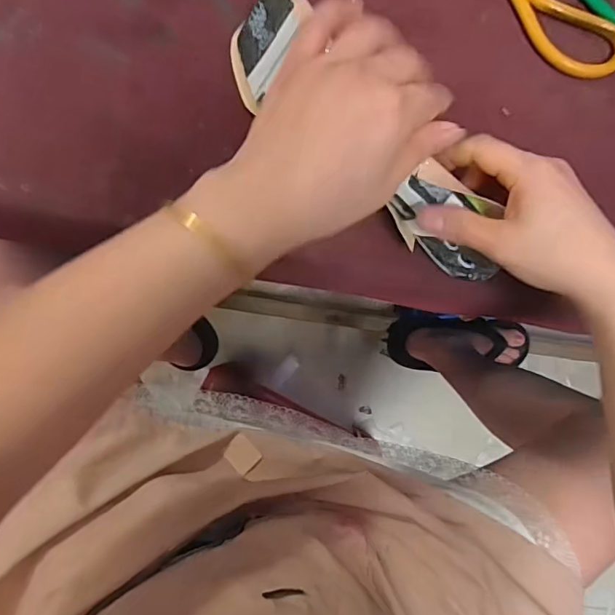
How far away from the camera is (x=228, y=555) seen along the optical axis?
364mm

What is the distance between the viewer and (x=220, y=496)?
1.308ft

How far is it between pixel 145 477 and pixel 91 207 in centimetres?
20.6

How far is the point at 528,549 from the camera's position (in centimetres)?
41.5

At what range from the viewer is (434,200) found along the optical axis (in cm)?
32.6

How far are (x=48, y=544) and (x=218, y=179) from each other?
0.982 ft

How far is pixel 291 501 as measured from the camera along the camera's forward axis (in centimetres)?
44.8

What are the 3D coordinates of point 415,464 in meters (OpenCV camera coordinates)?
(0.115, 0.168, 0.527)

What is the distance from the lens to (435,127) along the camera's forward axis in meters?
0.270

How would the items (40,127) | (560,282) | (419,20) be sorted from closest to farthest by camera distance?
(560,282)
(40,127)
(419,20)

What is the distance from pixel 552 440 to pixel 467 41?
40.6 cm

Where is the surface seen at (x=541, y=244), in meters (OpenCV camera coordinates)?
(0.134, -0.036, 0.283)

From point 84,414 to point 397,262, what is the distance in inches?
9.52

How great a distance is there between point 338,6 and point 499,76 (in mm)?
178

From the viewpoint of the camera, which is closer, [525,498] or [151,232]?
[151,232]

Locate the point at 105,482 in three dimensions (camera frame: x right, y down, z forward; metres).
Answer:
(-0.151, 0.132, 0.387)

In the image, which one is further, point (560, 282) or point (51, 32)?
point (51, 32)

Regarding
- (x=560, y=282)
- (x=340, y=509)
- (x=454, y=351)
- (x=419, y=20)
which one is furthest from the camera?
(x=454, y=351)

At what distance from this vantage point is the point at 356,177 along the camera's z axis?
0.787ft

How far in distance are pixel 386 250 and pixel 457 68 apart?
0.148 metres

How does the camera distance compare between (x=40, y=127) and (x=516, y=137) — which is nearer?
(x=40, y=127)

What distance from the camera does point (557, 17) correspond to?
0.384m

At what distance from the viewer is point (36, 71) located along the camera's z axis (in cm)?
34.6
